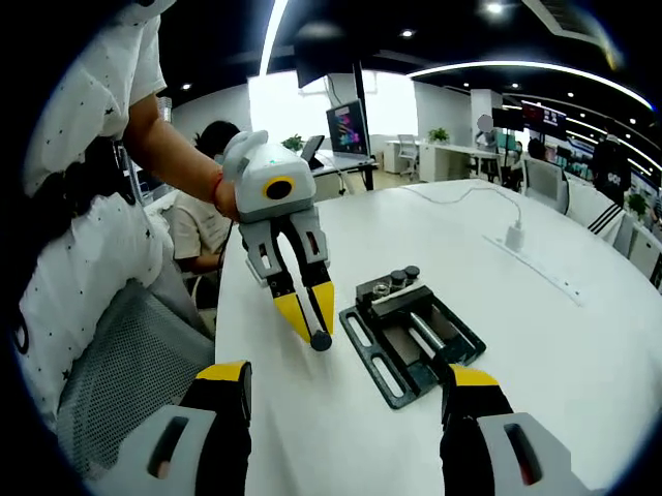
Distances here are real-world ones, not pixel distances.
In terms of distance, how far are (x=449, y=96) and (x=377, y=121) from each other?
2.280m

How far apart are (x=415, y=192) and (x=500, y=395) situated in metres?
0.747

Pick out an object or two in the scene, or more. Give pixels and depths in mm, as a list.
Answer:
- vise [414,331]: 228 mm

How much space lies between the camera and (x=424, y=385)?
0.579ft

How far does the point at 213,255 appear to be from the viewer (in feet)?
2.621

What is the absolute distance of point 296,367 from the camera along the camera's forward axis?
23.2 cm

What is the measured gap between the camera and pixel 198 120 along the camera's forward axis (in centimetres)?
279.1

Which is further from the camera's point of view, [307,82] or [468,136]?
[468,136]

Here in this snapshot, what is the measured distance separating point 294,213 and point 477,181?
1.053 m

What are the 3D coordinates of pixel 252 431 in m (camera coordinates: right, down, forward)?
(-0.091, 0.175, 0.162)

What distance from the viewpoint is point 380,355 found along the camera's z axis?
23.2cm

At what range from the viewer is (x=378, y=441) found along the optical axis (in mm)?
151

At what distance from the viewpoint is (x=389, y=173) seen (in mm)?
4216

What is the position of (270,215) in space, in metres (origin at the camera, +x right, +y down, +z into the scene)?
(-0.070, -0.046, 0.206)

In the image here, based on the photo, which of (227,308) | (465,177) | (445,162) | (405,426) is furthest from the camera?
(465,177)

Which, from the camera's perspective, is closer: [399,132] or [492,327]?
[492,327]

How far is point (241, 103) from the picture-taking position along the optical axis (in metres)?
2.964

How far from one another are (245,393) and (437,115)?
5.755 m
